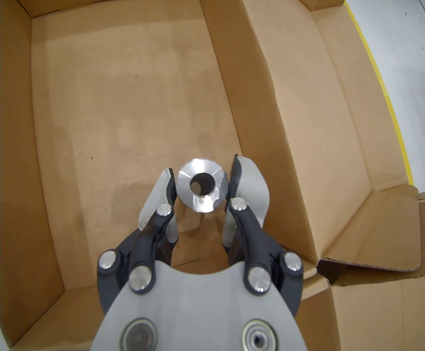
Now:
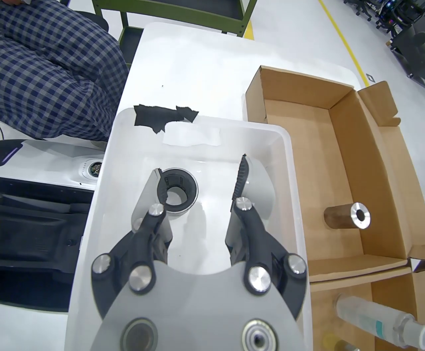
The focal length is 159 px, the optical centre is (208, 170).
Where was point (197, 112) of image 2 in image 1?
out of view
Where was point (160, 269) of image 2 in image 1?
on the gripper
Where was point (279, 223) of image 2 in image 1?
out of view
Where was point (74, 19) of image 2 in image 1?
out of view
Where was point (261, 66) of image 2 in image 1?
out of view
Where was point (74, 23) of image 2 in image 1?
out of view
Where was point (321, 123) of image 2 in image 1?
[179, 21]
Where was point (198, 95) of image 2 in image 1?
out of view
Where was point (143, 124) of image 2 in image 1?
out of view
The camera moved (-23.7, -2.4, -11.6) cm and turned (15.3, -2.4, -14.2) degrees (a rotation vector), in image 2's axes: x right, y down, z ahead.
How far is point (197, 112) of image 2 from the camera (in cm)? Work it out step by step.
Match in image 1: out of view, so can't triangulate
Depth by eye: about 17.2 cm
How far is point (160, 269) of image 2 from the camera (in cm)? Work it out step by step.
Match in image 1: it moves with the camera, so can't triangulate
Depth by eye: about 6.0 cm
